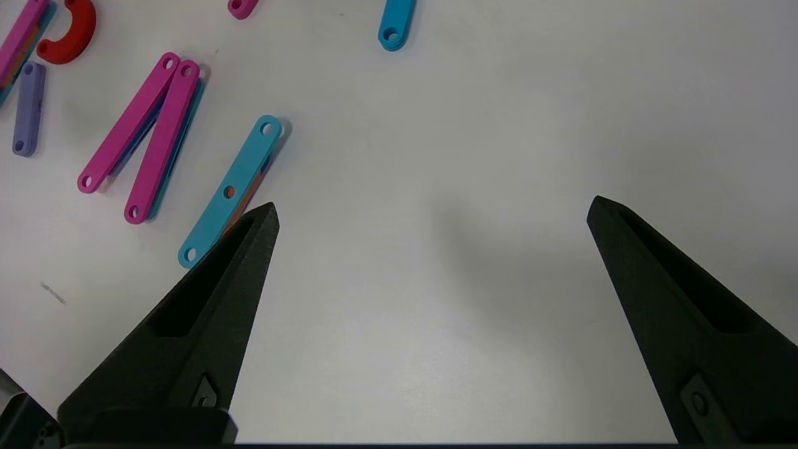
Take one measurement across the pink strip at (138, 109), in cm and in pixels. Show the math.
Actual size ≈ 12.9 cm
Edges: (82, 191), (176, 56)
Size in pixels = √((176 − 82)² + (191 − 56)²) = 165 px
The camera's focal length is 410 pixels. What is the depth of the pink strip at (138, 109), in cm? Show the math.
Depth = focal length × actual size ÷ size in pixels = 410 × 12.9 ÷ 165 = 32.1 cm
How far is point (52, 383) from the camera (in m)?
0.306
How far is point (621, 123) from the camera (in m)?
0.226
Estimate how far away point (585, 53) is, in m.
0.238
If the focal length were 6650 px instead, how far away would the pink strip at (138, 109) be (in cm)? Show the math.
Depth = focal length × actual size ÷ size in pixels = 6650 × 12.9 ÷ 165 = 519.9 cm
